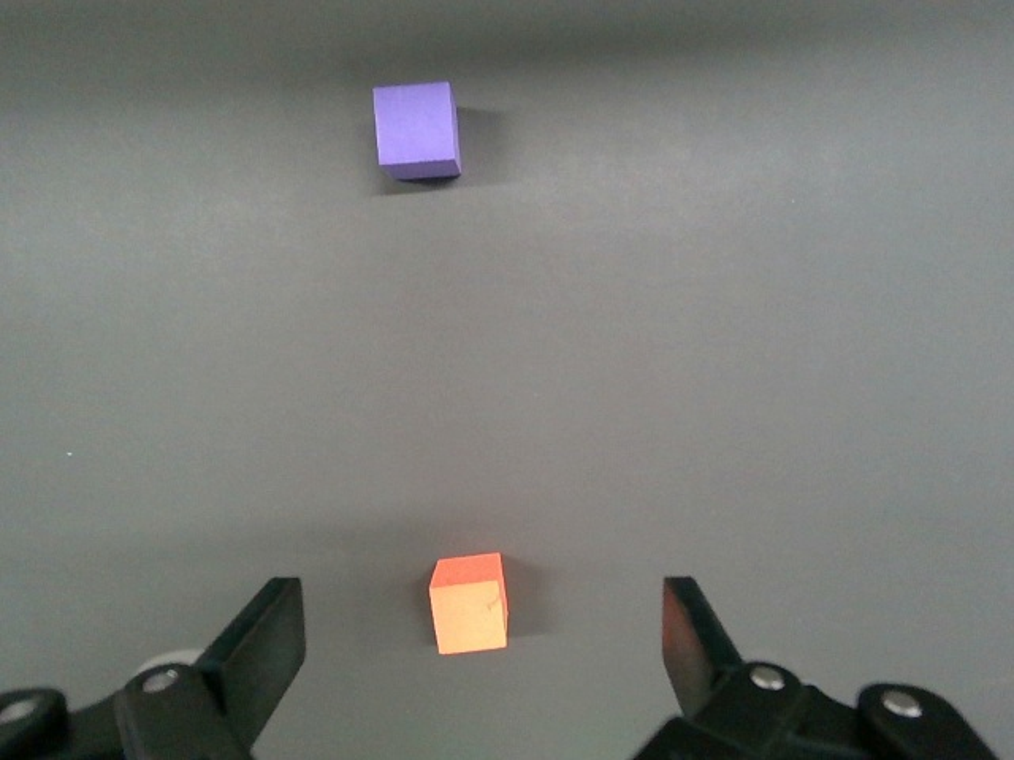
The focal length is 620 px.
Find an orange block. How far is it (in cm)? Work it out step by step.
Position in the image: (469, 604)
Edges: (463, 555), (474, 651)
Size in pixels = √((474 - 463)² + (651 - 555)²) = 97 px
Physical size ≈ 8.5 cm
Depth = focal length × physical size / size in pixels = 620 × 8.5 / 97 = 54.3 cm
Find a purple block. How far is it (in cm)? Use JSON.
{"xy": [417, 129], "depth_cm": 48.0}
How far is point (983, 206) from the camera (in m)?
0.540
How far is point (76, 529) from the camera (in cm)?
58.2
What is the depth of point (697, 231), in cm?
54.5
